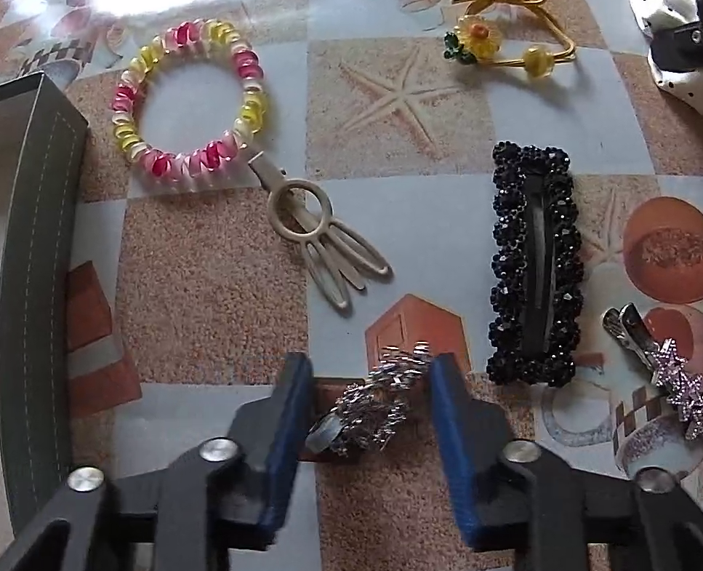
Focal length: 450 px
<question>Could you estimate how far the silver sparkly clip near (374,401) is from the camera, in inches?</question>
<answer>I'd estimate 4.8 in.</answer>
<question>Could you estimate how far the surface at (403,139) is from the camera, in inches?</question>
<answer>I'd estimate 5.7 in.</answer>
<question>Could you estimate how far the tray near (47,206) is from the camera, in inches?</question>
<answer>I'd estimate 4.9 in.</answer>
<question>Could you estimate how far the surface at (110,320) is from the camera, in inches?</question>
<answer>I'd estimate 5.3 in.</answer>
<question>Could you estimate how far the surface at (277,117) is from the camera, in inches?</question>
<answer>I'd estimate 5.9 in.</answer>
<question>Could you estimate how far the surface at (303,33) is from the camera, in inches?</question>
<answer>I'd estimate 6.2 in.</answer>
